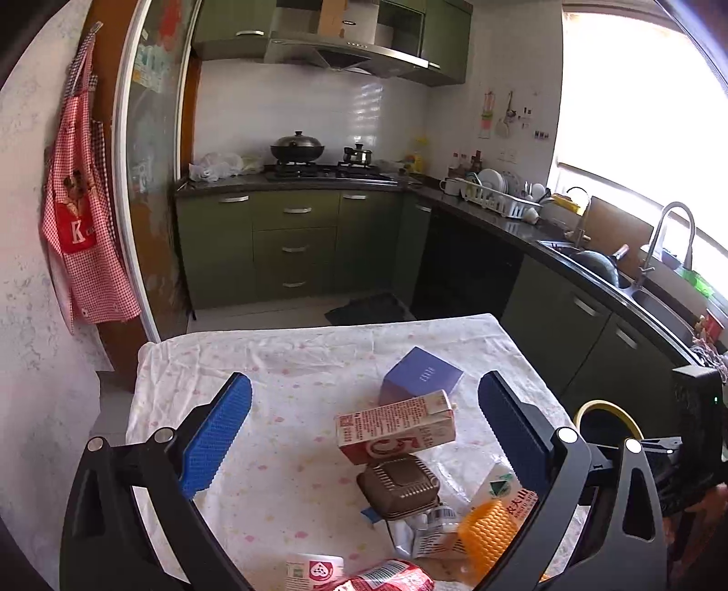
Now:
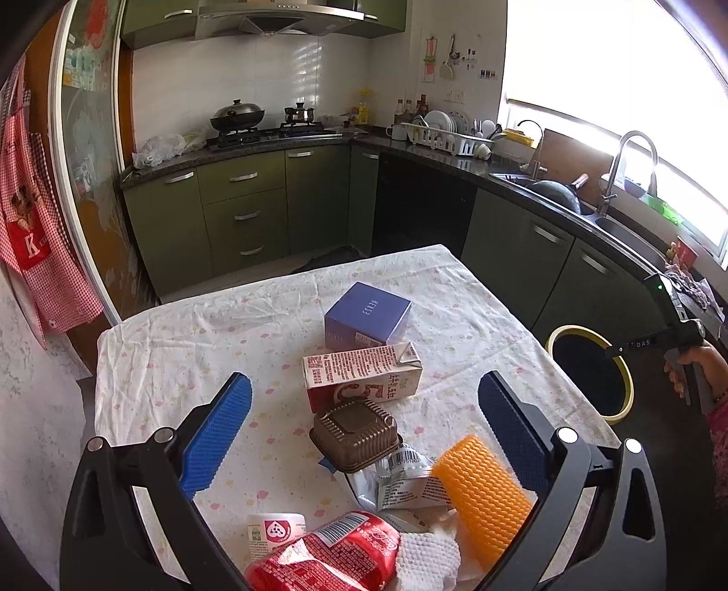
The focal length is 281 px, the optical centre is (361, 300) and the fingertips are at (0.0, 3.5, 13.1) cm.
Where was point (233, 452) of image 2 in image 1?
[276, 490]
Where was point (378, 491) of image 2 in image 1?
[414, 541]
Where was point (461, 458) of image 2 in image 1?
[486, 525]
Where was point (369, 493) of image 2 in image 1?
[407, 542]
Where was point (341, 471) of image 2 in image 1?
[384, 518]
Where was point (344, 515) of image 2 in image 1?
[385, 561]
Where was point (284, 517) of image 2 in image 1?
[326, 559]
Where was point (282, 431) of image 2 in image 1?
[328, 478]
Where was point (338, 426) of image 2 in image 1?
[390, 478]
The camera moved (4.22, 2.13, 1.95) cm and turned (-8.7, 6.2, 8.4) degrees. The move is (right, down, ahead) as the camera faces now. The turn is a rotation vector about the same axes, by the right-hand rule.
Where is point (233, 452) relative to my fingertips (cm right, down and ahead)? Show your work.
Match in image 1: (276, 490)
Lens distortion: too large to triangulate
Depth ≈ 22.8 cm
Right of the camera ≈ -12.7 cm
Down from the camera ≈ 15.1 cm
Offset = (right, down, depth) − fingertips = (-12.7, 15.1, 22.8) − (0.0, 3.5, 13.1) = (-12.7, 11.6, 9.7) cm
Would closing now pinch that exact spot? no
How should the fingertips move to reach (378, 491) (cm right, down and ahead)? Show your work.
Match in image 1: (414, 541)
Lens distortion: too large to triangulate
Depth ≈ 19.7 cm
Right of the camera ≈ 1.5 cm
Down from the camera ≈ 16.2 cm
Offset = (right, down, depth) − fingertips = (1.5, 16.2, 19.7) − (0.0, 3.5, 13.1) = (1.5, 12.7, 6.6) cm
Would closing now pinch that exact spot? no
